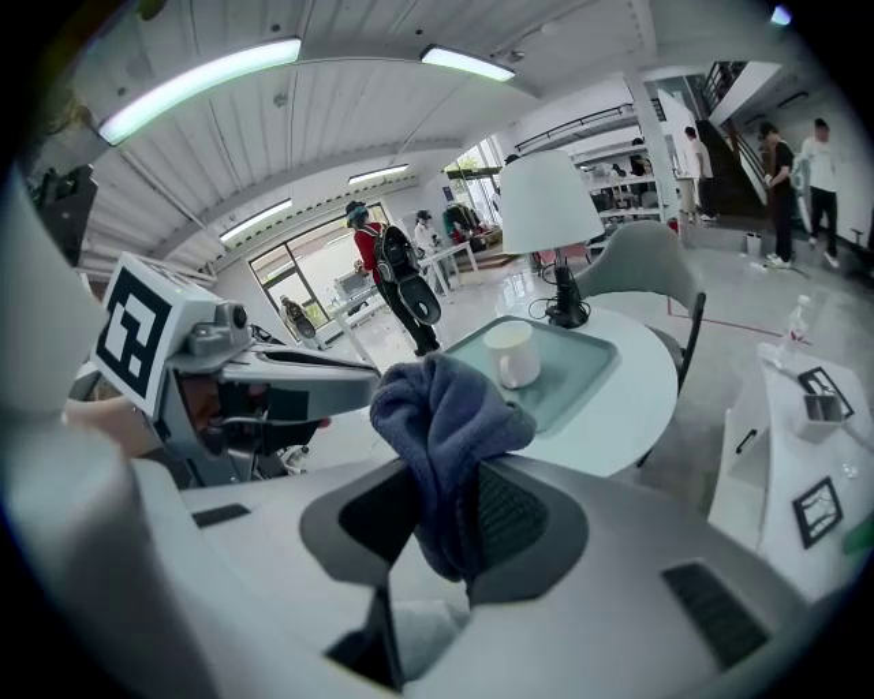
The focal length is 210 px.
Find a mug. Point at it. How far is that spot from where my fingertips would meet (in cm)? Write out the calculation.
Where the fingertips would meet: at (428, 443), depth ≈ 10.7 cm
Mug: at (511, 346), depth ≈ 29.8 cm
Ahead = object depth - fingertip depth = 29.8 - 10.7 = 19.1 cm
Right of the fingertips ≈ 11.1 cm
Down from the fingertips ≈ -5.4 cm
Distance = √(ahead² + right² + down²) = √(19.1² + 11.1² + (-5.4)²) = 22.7 cm
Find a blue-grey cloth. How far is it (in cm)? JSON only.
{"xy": [444, 418], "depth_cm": 9.4}
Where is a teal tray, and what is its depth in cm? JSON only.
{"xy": [578, 362], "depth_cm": 33.4}
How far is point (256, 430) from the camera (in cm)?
10.2
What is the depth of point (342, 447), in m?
1.361
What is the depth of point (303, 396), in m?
0.105
